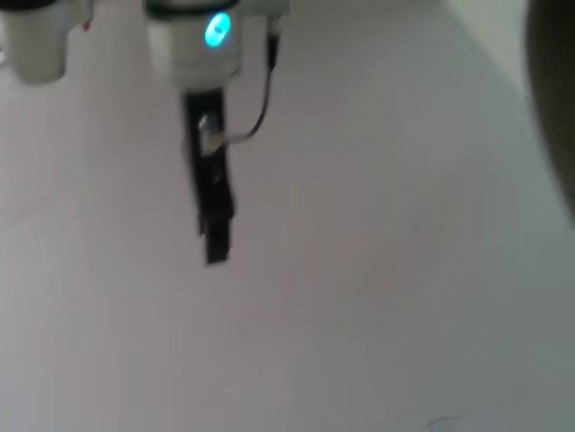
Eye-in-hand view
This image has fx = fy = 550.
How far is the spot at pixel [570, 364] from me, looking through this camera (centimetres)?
44.7 cm
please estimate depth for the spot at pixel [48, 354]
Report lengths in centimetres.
50.6 cm
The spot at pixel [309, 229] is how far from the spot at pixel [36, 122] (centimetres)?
30.9 cm
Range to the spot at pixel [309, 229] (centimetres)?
51.9 cm
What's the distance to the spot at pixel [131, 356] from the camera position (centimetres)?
49.4 cm
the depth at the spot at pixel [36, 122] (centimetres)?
57.8 cm
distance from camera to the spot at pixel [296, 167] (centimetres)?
54.5 cm
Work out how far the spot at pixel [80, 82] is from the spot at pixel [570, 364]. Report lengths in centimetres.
53.7 cm
